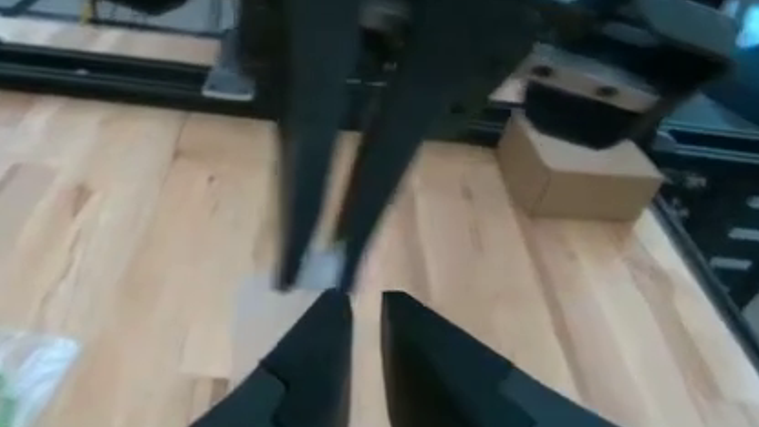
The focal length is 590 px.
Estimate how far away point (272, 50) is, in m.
0.16
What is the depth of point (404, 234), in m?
0.49
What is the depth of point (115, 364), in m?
0.36
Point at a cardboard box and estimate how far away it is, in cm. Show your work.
Location: (571, 181)
Opposite edges: (499, 156), (650, 198)
Size in pixels = sqrt((650 - 499)^2 + (198 - 156)^2) = 157 px
Real size: about 13.6 cm
Distance = focal length * real size / size in pixels = 590 * 13.6 / 157 = 51.1 cm
